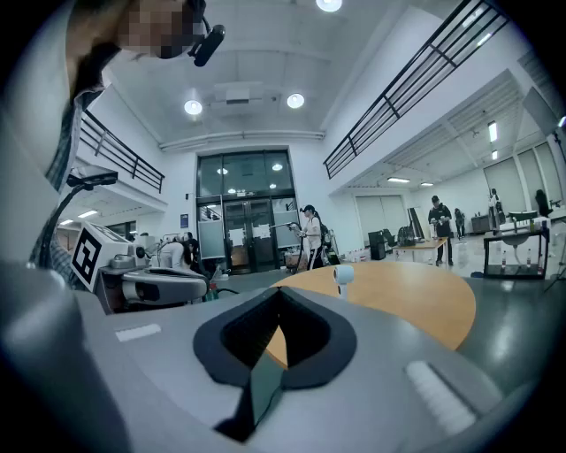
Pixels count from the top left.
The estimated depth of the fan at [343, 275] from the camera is 0.31 m.
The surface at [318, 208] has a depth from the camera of 3.67 m.
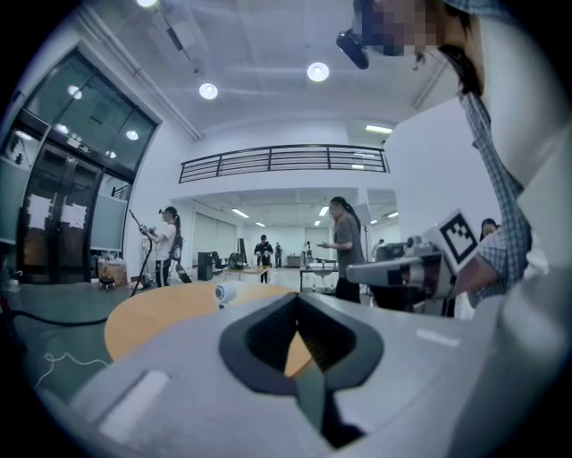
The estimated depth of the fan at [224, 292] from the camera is 0.31 m.
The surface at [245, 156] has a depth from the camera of 2.82 m.
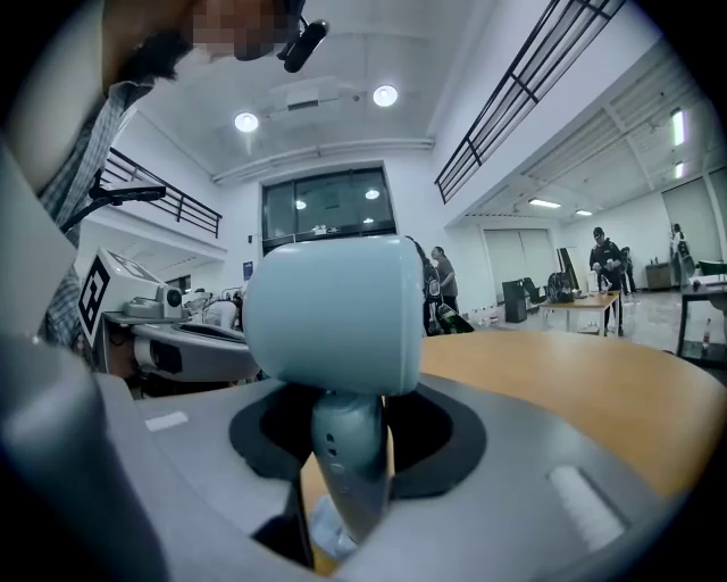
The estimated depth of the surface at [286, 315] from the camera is 0.07 m.
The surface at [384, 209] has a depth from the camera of 3.43 m.
